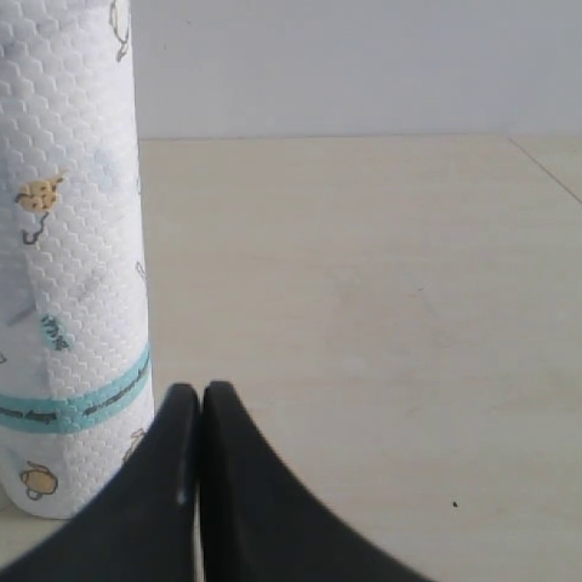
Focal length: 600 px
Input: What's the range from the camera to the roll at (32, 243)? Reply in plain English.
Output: 20.7 cm, roughly.
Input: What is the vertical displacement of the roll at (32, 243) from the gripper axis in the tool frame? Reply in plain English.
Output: Nudge it 0.7 cm up.
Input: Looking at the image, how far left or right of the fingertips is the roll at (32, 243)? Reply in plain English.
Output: That's 5.8 cm to the left.
